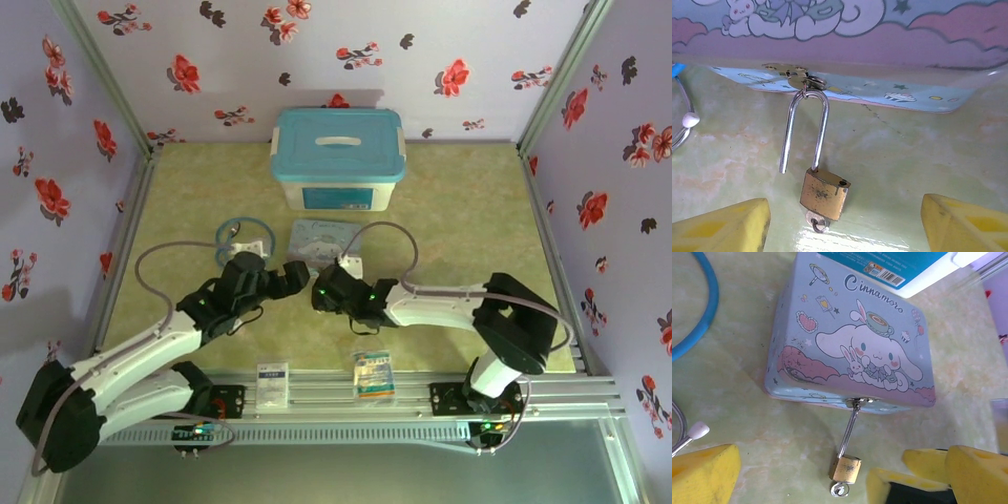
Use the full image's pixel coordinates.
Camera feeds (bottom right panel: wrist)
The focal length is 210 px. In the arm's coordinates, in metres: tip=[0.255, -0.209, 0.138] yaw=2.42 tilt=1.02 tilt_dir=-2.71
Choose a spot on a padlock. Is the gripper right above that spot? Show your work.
Padlock: at (845, 469)
Going straight down, the gripper lands at: (769, 449)
Error right in the image: about 0.075 m
Error up in the image: about -0.018 m
Image right, in the arm's axes = (cos(yaw), sin(yaw)) = (cos(2.42), sin(2.42)) = (-0.751, 0.661)
Image up, in the arm's axes = (-sin(yaw), cos(yaw)) = (-0.661, -0.751)
Move = error right * image right + error up * image up = 0.075 * (-0.751, 0.661) + (-0.018) * (-0.661, -0.751) = (-0.044, 0.063) m
Goal = tip + move = (0.255, -0.209) + (-0.044, 0.063) = (0.211, -0.146) m
Distance to move = sqrt((-0.044)^2 + 0.063^2) = 0.077 m
Lined up (within 0.02 m)? 0.077 >= 0.02, so no
